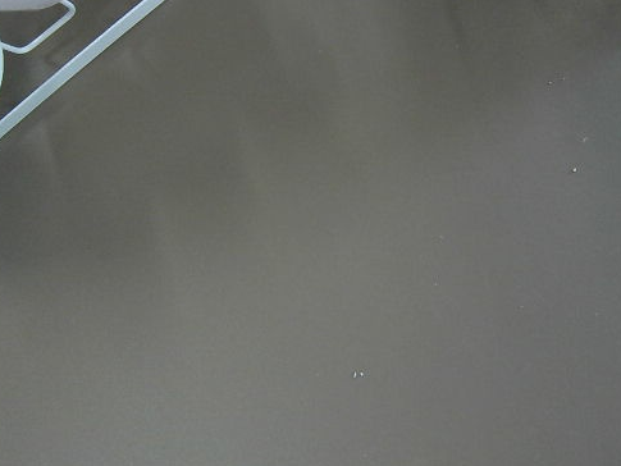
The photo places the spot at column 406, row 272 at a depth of 13.9 in.
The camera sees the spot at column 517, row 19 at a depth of 13.3 in.
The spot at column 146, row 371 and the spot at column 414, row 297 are 6.7 in apart.
